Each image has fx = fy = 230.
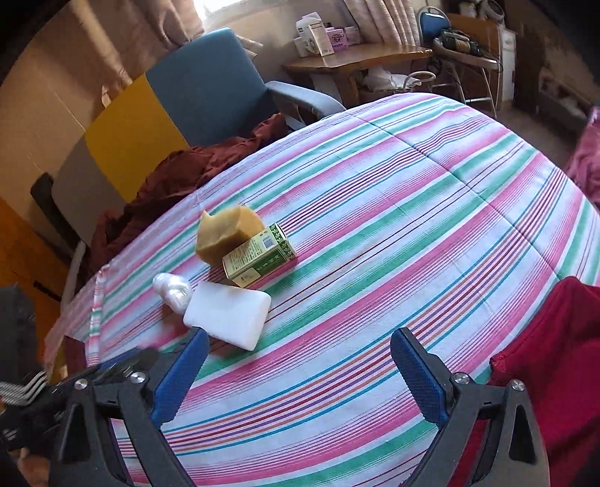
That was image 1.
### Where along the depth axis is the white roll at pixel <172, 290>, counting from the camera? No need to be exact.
It's roughly 9 inches from the lens.

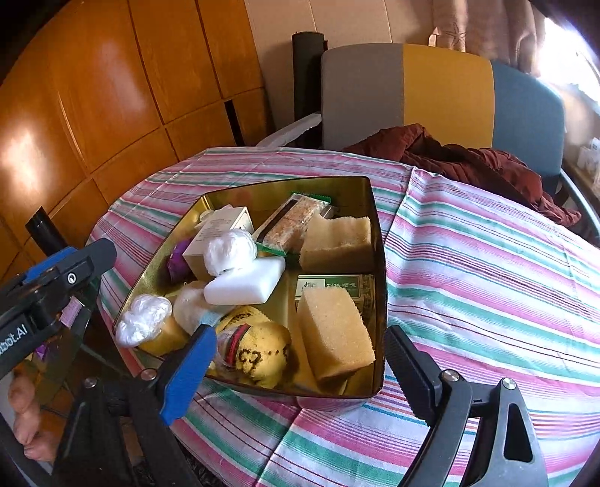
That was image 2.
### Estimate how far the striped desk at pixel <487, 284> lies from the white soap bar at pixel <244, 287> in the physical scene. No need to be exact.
About 11 inches, straight-line.

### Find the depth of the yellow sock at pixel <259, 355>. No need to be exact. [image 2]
Roughly 6 inches from the viewpoint.

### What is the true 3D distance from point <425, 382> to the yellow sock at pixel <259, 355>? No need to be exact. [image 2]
My estimate is 4 inches.

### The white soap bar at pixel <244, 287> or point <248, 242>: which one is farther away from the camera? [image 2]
That would be point <248, 242>.

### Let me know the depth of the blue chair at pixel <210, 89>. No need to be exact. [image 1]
Close to 25 inches.

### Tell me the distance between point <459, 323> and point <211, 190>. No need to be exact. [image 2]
It comes to 21 inches.

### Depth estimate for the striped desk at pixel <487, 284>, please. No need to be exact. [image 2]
It's about 8 inches away.

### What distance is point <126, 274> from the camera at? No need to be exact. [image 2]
Its depth is about 13 inches.

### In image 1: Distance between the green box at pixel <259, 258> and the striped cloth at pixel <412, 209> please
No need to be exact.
That's roughly 7 inches.

